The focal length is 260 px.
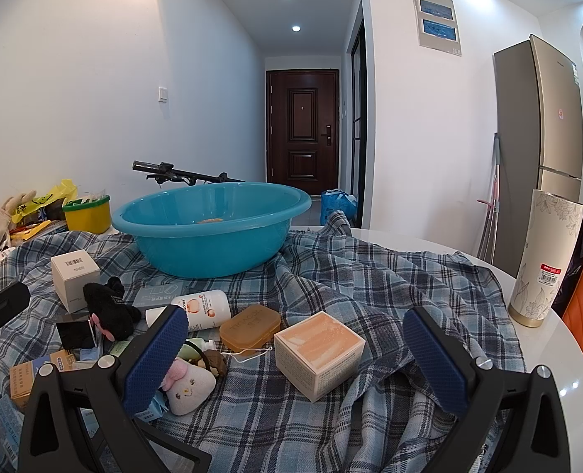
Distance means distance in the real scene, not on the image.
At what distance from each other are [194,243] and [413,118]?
154.3 cm

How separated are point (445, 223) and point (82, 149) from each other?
6.866 ft

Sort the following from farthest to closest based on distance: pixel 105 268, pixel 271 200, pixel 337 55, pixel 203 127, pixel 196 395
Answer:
pixel 337 55 > pixel 203 127 > pixel 271 200 > pixel 105 268 > pixel 196 395

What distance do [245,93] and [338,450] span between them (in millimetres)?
3298

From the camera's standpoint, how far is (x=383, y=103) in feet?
4.363

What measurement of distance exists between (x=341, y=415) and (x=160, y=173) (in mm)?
903

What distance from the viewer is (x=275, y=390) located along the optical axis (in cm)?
18.2

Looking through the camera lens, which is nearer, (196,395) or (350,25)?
(196,395)

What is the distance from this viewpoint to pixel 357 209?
272.6cm

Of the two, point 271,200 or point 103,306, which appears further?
point 271,200

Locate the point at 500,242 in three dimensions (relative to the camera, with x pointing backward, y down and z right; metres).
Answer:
(-1.303, 0.045, 1.416)

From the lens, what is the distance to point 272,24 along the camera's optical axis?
2301mm

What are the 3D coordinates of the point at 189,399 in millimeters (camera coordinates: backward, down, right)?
(-150, 121, -75)

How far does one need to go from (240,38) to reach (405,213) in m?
2.625

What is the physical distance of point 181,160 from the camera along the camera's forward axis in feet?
5.142

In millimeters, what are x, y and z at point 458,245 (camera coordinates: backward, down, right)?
(-1578, 67, 1215)

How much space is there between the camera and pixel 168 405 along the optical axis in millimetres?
149

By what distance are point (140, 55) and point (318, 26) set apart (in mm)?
2424

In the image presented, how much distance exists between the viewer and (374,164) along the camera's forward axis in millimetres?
1476

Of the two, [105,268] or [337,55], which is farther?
[337,55]

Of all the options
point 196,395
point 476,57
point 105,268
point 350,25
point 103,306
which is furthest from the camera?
point 350,25

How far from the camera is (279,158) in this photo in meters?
4.153

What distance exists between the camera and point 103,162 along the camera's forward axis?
34.23 inches
